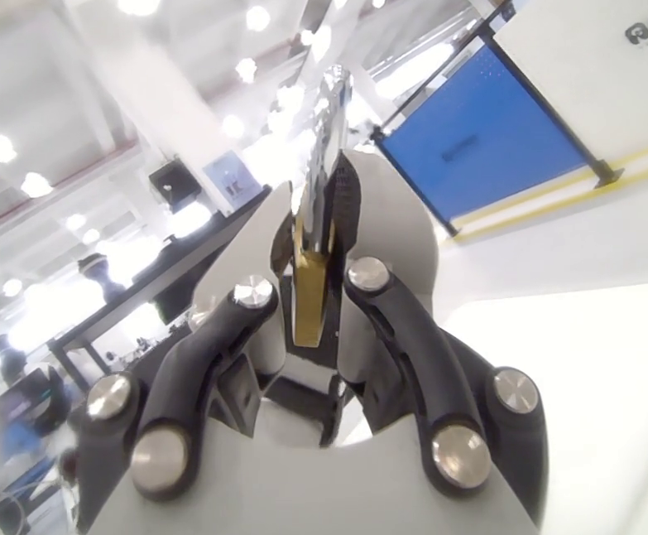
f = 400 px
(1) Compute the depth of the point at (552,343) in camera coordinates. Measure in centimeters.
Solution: 47.2 centimeters
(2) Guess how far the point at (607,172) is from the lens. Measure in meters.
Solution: 2.177 meters
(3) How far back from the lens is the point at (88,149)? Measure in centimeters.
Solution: 444.9 centimeters
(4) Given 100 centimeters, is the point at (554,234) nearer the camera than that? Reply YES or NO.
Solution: NO
